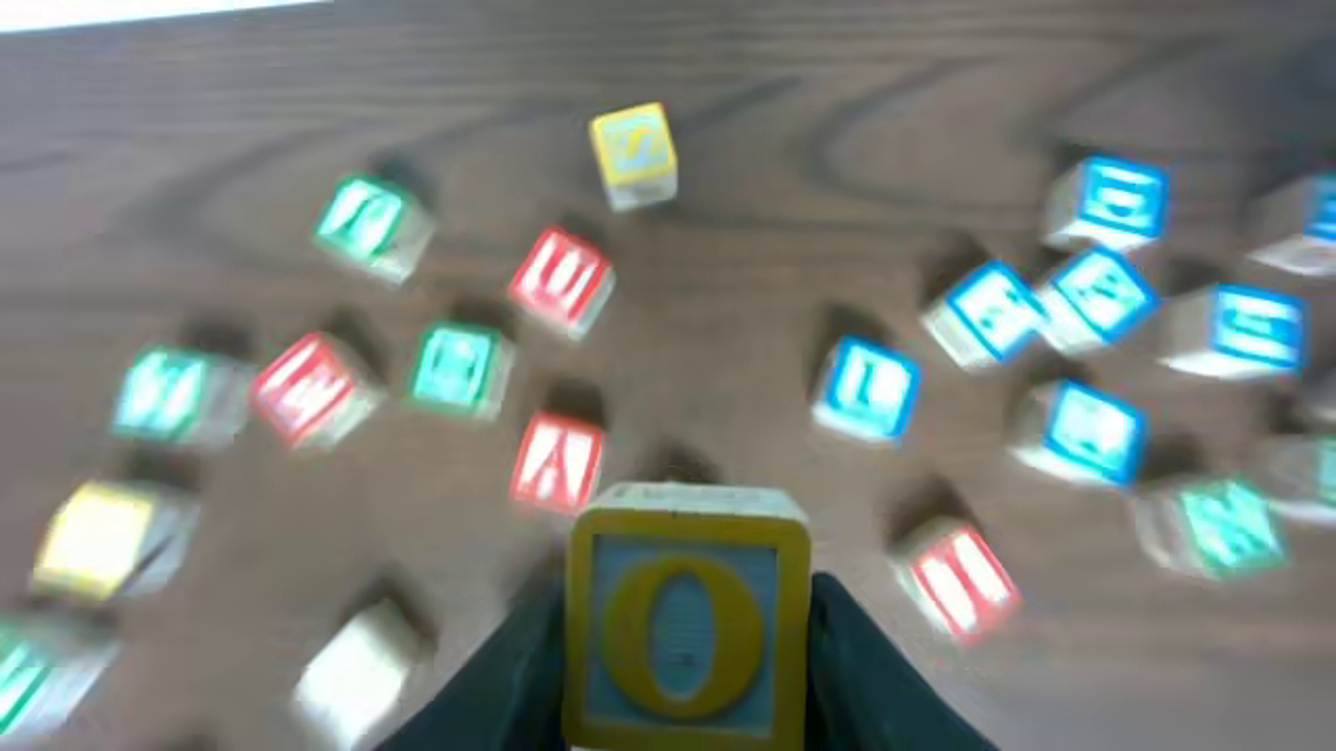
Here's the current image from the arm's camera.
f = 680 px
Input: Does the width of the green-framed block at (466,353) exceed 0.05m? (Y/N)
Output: N
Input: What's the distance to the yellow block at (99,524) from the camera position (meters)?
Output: approximately 0.254m
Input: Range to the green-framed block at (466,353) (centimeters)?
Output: approximately 26.5cm
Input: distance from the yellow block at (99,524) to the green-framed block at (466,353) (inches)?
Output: approximately 6.0in
